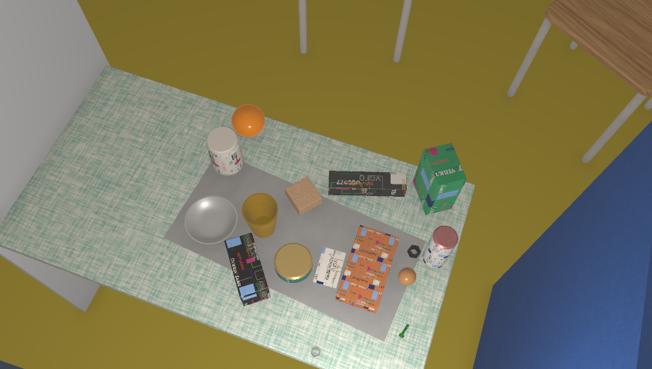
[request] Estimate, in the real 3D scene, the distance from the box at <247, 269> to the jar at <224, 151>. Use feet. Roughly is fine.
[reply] 1 ft
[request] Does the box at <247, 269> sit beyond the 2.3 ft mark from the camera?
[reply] Yes
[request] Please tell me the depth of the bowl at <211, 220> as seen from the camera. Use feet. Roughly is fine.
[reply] 4 ft
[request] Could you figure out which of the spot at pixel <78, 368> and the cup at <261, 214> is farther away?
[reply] The spot at pixel <78, 368>
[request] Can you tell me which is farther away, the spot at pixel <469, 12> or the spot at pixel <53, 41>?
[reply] The spot at pixel <469, 12>
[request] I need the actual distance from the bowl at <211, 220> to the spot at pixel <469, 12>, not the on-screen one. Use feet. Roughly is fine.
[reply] 5 ft
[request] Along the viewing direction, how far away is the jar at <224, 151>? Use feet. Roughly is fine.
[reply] 4 ft
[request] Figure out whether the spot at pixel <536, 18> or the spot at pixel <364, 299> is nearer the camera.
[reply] The spot at pixel <364, 299>
